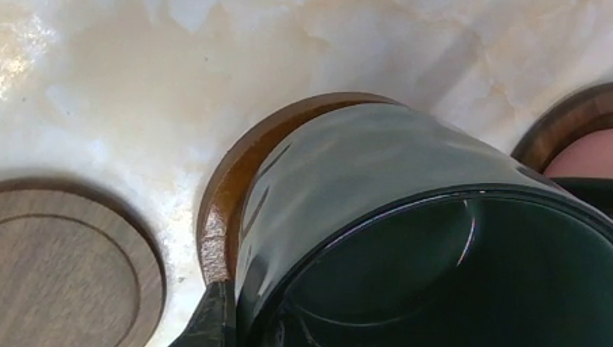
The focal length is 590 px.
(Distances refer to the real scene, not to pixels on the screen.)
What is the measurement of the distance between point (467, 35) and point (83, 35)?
13.4cm

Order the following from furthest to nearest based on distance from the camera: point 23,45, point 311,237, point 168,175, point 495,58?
point 495,58 > point 168,175 > point 23,45 > point 311,237

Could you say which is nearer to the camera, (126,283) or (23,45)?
(23,45)

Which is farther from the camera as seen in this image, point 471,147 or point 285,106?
point 285,106

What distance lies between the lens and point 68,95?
187 millimetres

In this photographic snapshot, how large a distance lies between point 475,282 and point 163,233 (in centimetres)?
11.0

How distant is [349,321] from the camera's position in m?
0.198

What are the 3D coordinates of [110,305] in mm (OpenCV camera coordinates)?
(-74, 50, 213)

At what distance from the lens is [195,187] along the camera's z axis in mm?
211

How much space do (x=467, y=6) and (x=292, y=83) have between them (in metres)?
0.068

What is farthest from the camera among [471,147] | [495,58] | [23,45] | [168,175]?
[495,58]

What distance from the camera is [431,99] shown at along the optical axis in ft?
0.747

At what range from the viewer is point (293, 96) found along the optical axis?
0.211 metres

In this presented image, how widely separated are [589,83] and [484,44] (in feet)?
0.172

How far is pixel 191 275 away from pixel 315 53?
0.313ft

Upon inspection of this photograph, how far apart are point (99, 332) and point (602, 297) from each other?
17.0cm

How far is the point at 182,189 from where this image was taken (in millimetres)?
210

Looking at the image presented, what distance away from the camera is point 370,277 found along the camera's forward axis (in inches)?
7.87

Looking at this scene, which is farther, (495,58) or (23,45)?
(495,58)

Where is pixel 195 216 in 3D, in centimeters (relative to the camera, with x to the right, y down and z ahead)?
(-4.1, 1.6, 21.6)

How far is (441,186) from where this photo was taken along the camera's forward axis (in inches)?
4.44

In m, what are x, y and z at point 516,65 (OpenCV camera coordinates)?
(0.078, -0.040, 0.234)

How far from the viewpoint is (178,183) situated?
209 mm
